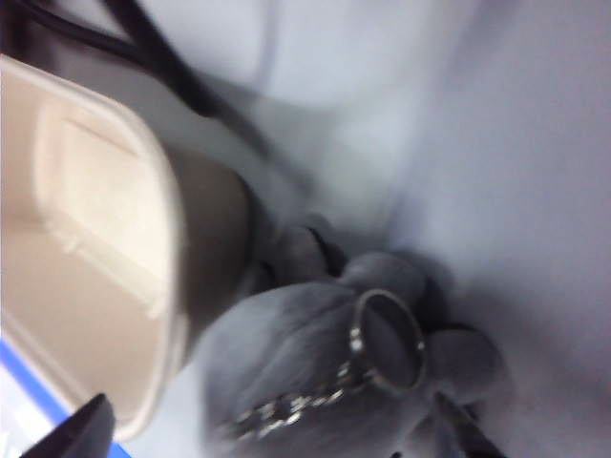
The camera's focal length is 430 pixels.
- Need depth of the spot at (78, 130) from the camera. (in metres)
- The range from the camera to the spot at (78, 130) is 0.212 metres.
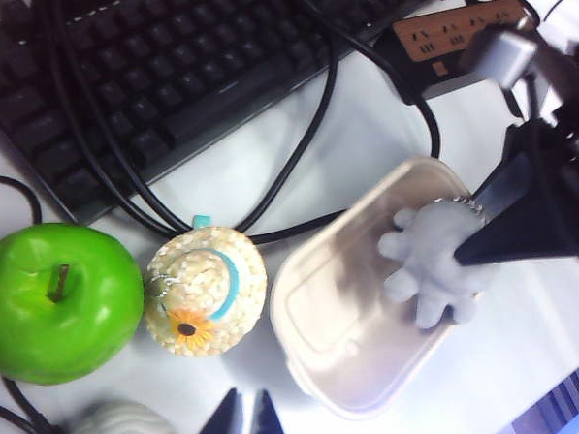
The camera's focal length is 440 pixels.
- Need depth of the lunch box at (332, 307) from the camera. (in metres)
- The range from the camera to the lunch box at (332, 307) is 0.313 metres.
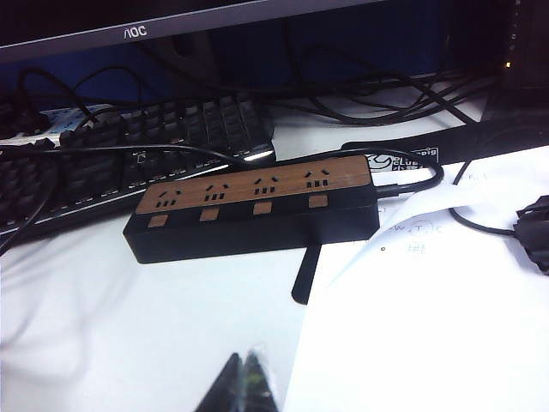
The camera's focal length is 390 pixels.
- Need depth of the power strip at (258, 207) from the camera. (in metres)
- The range from the camera to the power strip at (258, 207) is 0.296 metres.
